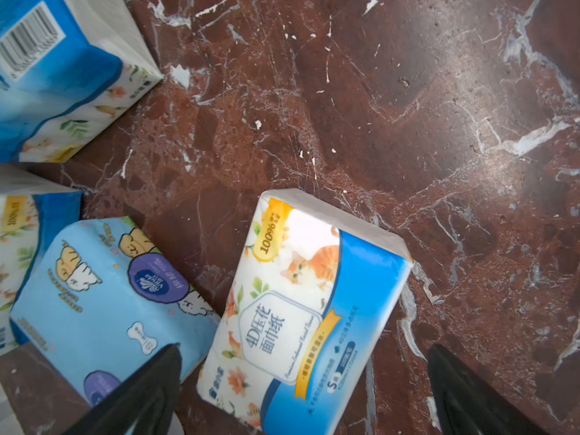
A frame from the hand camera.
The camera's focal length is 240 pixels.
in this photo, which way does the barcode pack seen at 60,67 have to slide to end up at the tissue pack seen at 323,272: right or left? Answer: right
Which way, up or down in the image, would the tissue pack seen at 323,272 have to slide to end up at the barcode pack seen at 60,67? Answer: up
